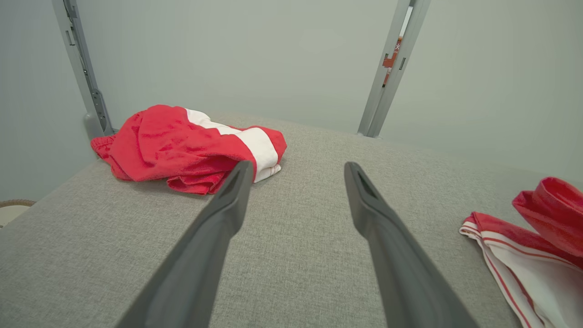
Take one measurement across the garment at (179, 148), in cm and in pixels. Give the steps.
Real span ≈ 23.2 cm
Edge pixels: (112, 135), (280, 169)
Span in pixels = √((280 − 112)² + (169 − 135)²) = 171 px
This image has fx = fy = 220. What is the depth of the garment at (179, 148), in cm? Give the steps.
Distance from the camera = focal length × real span ÷ span in pixels = 220 × 23.2 ÷ 171 = 29.8 cm
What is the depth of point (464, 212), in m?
0.284
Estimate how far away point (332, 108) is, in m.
0.749
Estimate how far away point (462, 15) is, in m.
0.568
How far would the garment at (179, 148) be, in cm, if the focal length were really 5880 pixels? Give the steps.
Distance from the camera = focal length × real span ÷ span in pixels = 5880 × 23.2 ÷ 171 = 797.8 cm
